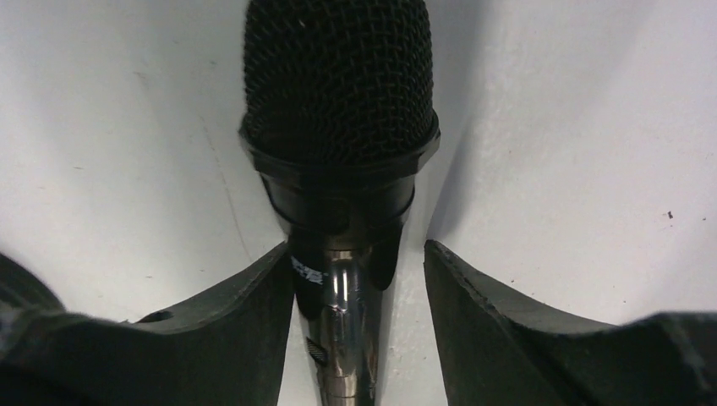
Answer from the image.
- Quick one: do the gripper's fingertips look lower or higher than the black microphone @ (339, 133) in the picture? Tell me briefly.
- In the picture, the gripper's fingertips appear lower than the black microphone @ (339, 133).
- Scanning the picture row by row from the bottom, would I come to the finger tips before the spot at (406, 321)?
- No.
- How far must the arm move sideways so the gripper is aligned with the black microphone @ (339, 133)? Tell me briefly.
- Just about 0.4cm to the left.
